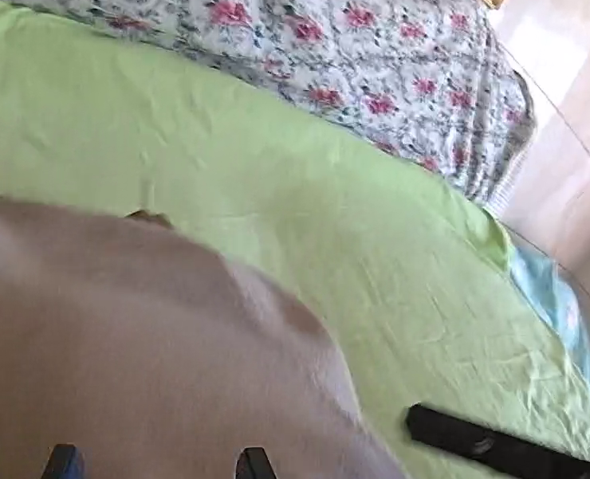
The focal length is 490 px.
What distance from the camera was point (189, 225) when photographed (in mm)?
417

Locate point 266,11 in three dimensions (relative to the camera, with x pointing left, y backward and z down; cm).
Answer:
(1.8, -55.8, -27.8)

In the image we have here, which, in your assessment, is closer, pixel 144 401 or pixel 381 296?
pixel 144 401

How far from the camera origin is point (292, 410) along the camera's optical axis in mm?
228

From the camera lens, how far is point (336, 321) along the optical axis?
1.453 feet

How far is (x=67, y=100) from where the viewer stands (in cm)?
43.9

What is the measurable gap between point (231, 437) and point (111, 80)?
0.419 meters

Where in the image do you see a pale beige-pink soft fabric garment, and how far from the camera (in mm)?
[138, 403], 175 mm

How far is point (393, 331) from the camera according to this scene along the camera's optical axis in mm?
474

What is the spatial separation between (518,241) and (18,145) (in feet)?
5.010

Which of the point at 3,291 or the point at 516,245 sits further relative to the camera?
the point at 516,245

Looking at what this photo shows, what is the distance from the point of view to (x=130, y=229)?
281mm

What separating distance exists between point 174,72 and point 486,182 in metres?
0.690

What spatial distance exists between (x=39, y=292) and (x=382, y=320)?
1.154ft

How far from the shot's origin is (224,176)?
1.736 feet

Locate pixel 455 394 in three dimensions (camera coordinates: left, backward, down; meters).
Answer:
(-0.161, -0.443, 0.139)

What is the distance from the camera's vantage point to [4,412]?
0.459ft

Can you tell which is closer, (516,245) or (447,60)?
(447,60)
